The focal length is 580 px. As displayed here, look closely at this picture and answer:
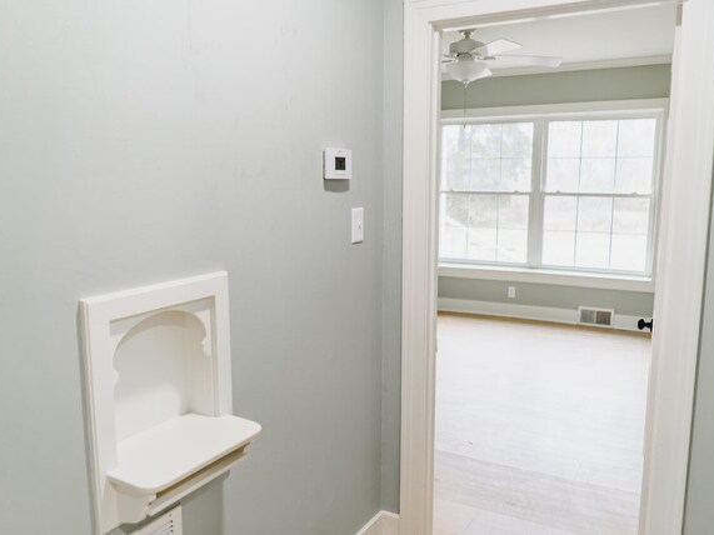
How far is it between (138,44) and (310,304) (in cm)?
88

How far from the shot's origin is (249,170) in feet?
4.88

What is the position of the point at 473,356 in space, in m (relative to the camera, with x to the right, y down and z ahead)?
(0.95, 0.73, 4.75)

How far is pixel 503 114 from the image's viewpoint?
573 cm

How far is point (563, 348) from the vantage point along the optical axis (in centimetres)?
497

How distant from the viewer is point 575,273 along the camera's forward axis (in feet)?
18.6

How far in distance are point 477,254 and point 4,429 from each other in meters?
5.62

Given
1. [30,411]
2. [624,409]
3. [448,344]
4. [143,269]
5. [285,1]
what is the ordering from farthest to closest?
[448,344]
[624,409]
[285,1]
[143,269]
[30,411]

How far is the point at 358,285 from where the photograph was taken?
2.02 metres

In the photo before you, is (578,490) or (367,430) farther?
(578,490)

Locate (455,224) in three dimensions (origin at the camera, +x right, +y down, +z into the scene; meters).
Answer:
(1.08, -0.47, 6.32)

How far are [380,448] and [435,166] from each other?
110 centimetres

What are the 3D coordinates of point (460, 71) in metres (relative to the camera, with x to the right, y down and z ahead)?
(0.69, -1.29, 3.82)

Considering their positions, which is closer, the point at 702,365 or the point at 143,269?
the point at 143,269

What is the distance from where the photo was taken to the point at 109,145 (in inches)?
44.6

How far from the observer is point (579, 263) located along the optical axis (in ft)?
18.8

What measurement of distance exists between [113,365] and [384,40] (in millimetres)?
1427

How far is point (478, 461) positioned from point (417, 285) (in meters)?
1.36

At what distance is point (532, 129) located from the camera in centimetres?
572

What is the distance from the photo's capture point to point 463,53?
3.58 metres

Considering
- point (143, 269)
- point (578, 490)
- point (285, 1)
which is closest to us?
point (143, 269)

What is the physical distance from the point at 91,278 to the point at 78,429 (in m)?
0.29

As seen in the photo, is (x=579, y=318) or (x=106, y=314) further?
(x=579, y=318)
